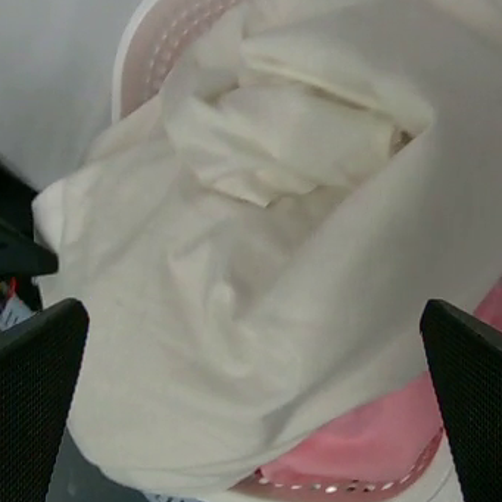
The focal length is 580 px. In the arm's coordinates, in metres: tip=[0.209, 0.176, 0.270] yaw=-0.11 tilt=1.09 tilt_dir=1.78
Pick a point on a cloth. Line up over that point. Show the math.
Cloth: pixel (252, 267)
Spot straight below the gripper: (404, 298)
Gap right in the picture: about -0.066 m
Gap up in the picture: about 0.015 m
Picture right, in the arm's axes = (cos(yaw), sin(yaw)) = (cos(-0.11), sin(-0.11)) = (0.994, -0.110)
Picture up, in the arm's axes = (-sin(yaw), cos(yaw)) = (0.110, 0.994)
Move = gap right * picture right + gap up * picture up = -0.066 * (0.994, -0.110) + 0.015 * (0.110, 0.994) = (-0.064, 0.022) m
Target = tip + move = (0.209, 0.176) + (-0.064, 0.022) = (0.145, 0.198) m
Length of the move = sqrt((-0.064)^2 + 0.022^2) = 0.068 m
Lined up before the move (within 0.02 m)? 0.068 >= 0.02, so no
